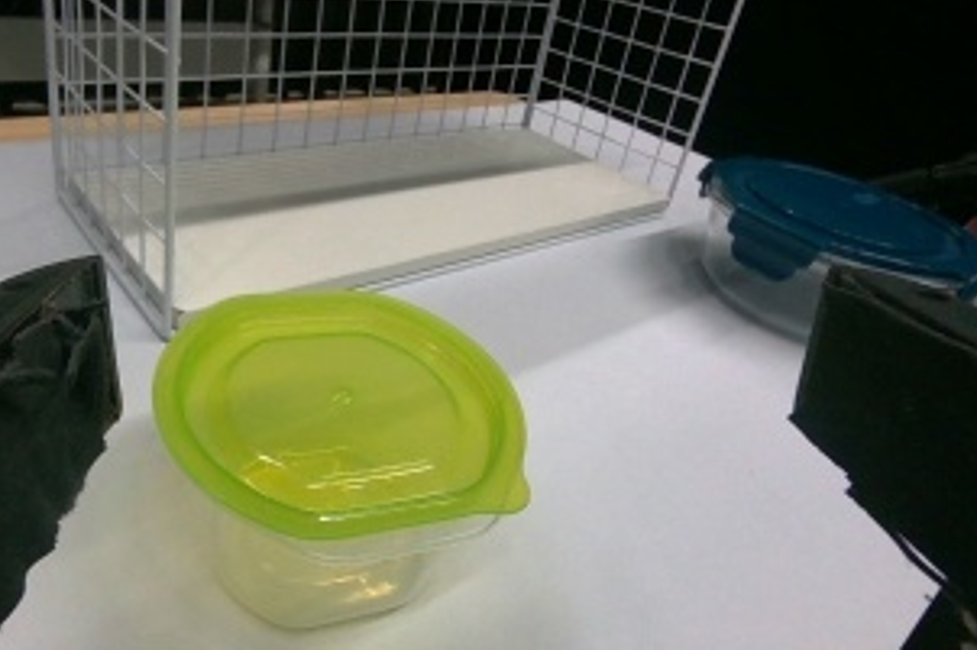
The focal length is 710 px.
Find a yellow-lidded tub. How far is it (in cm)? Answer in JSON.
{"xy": [338, 447], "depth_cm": 18.9}
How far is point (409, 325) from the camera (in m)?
0.241
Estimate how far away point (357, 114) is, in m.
0.636
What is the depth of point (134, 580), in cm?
20.8
